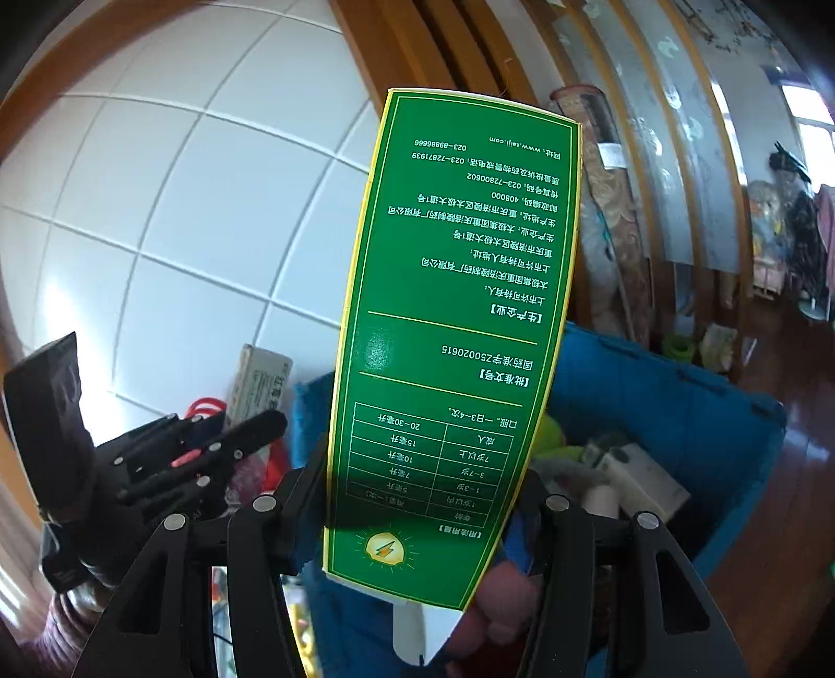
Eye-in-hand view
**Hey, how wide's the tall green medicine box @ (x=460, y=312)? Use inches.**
2.3 inches

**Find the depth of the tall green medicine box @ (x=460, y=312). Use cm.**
7.8 centimetres

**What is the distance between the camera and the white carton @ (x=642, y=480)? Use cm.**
24.8 centimetres

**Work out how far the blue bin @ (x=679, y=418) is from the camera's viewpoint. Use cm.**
25.6 centimetres

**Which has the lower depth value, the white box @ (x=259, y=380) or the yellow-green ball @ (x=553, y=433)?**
The white box

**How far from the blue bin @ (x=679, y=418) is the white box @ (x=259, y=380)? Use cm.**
39.3 centimetres

